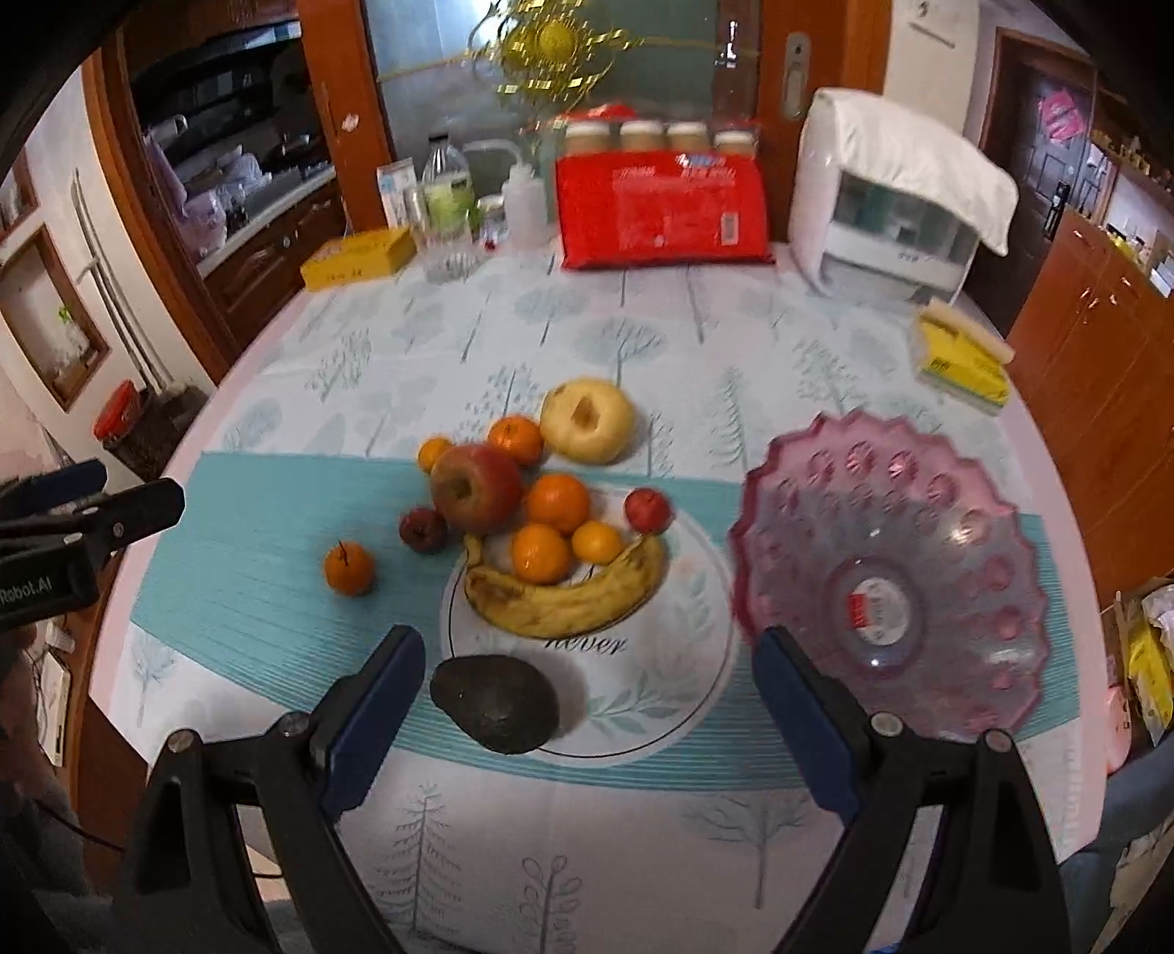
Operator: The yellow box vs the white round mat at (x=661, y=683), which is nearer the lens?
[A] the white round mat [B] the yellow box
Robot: A
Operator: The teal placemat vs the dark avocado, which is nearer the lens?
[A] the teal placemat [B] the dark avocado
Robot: B
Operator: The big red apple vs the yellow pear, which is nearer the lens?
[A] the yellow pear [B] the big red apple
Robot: B
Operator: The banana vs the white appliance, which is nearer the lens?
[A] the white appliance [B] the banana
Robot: B
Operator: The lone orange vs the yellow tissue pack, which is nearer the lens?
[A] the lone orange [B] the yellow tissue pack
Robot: A
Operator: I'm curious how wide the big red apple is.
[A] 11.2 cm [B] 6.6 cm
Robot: B
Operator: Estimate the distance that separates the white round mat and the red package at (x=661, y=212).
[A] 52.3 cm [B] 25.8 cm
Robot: A
